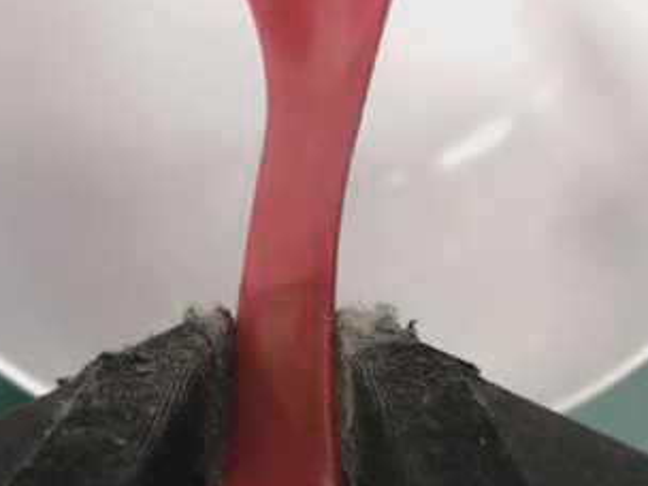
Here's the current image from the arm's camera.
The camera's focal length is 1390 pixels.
Prompt: I need to know which is nearer the camera, point <423, 455> or point <237, 126>. Reply in plain English.
Response: Point <423, 455>, it seems.

Prompt: Along the viewing direction, how far away is point <9, 480>? Reply in plain English.
Response: Maybe 9.5 centimetres.

Prompt: How much distance lies between point <114, 24> and point <224, 186>, point to point? Reply in plain English.
Response: I get 3.3 centimetres.

Prompt: Point <224, 220> — depth? Reply in plain English.
Response: It's 24.0 centimetres away.

Prompt: i need the depth for point <114, 24>
Reply in plain English.
Response: Point <114, 24> sits about 23.6 centimetres away.

Prompt: Distance of point <224, 186> from the lens? Reply in plain English.
Response: Depth: 24.2 centimetres.

Prompt: Please tell me the depth of point <551, 278> as seen from the camera. Reply in plain English.
Response: About 21.7 centimetres.

